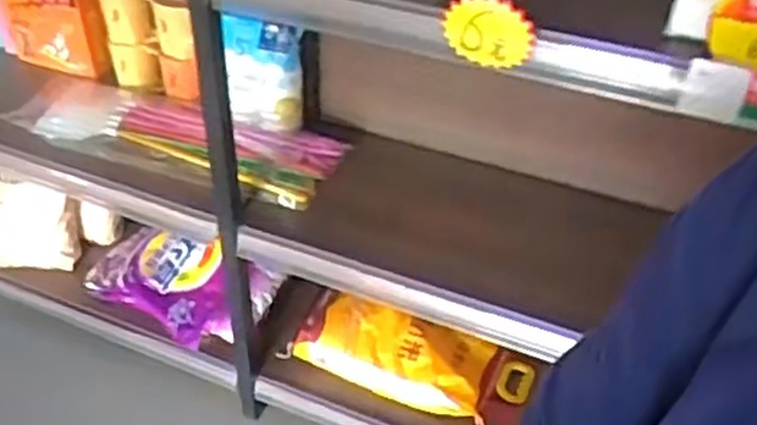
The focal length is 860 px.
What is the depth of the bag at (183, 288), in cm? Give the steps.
Endpoints: (115, 244), (257, 322)
True size ≈ 31.3 cm
Apparent size = √((257 − 115)² + (322 − 244)²) = 162 px
Distance = focal length × true size / apparent size = 860 × 31.3 / 162 = 166.2 cm
